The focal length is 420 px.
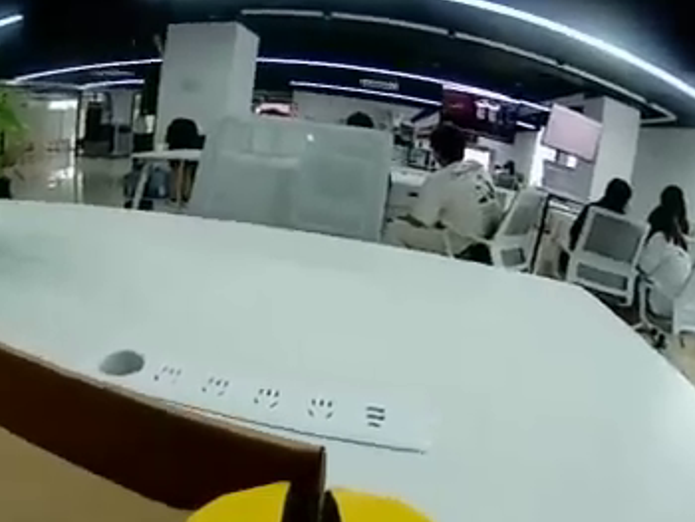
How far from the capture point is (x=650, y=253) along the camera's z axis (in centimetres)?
231.0

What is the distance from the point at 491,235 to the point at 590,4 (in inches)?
88.94

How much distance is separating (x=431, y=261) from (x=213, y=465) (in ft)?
2.324

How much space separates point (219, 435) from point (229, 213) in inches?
34.22

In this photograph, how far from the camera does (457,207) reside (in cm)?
234.7

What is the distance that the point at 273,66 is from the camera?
4915 mm

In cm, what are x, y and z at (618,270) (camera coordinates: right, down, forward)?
(176.2, 1.7, 229.8)

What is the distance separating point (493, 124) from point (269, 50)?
11.033ft

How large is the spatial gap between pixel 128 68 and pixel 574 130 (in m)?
4.962

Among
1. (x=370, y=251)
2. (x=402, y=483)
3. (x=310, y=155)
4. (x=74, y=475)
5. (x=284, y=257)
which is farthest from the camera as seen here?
(x=310, y=155)

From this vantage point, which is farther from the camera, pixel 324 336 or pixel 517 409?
pixel 324 336

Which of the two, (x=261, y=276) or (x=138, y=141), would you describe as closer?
(x=261, y=276)

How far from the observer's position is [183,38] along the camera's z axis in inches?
171.05

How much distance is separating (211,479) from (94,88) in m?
5.653

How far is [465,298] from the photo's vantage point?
612 millimetres

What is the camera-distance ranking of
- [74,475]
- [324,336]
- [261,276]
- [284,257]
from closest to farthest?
1. [74,475]
2. [324,336]
3. [261,276]
4. [284,257]

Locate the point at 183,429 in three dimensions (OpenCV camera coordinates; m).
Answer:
(-0.054, 0.056, 0.123)

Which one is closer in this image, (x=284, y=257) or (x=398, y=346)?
(x=398, y=346)

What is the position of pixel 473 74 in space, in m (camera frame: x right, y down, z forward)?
(1.767, -2.560, 5.152)

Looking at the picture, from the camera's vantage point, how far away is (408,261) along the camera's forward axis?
0.757 meters

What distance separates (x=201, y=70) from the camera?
4.509 metres

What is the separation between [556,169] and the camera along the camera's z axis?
303.7 centimetres

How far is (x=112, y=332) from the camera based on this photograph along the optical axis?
1.136 feet
